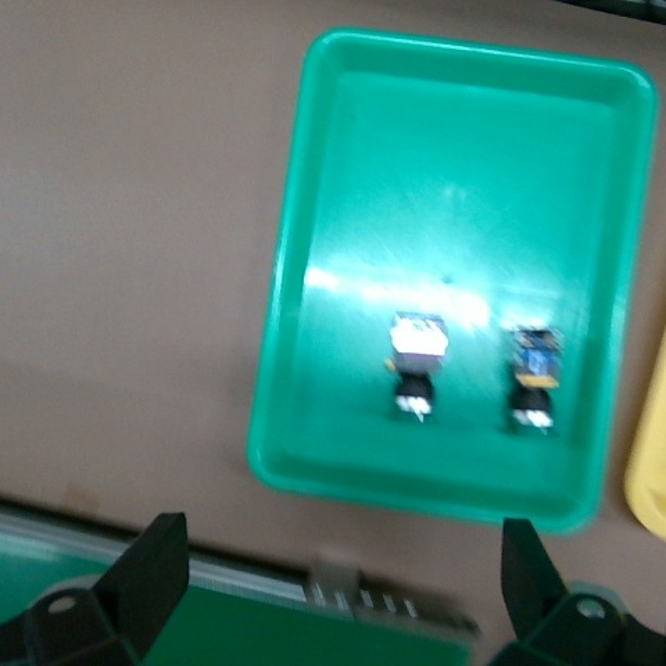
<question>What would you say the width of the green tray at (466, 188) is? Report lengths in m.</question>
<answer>0.249 m</answer>
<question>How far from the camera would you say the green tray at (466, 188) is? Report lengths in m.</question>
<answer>0.401 m</answer>
